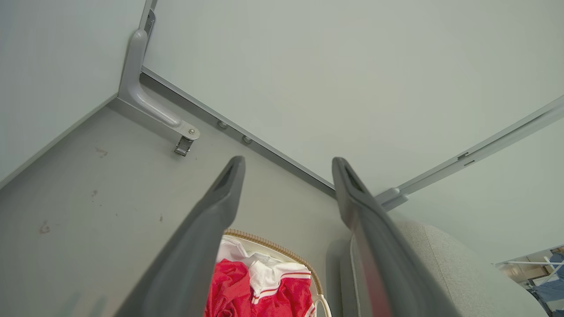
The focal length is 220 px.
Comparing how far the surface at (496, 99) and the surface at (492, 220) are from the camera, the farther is the surface at (492, 220).
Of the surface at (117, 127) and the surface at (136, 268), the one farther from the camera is the surface at (117, 127).
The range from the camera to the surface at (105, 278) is 36.5 centimeters.
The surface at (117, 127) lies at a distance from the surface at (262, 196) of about 43.9 centimeters.
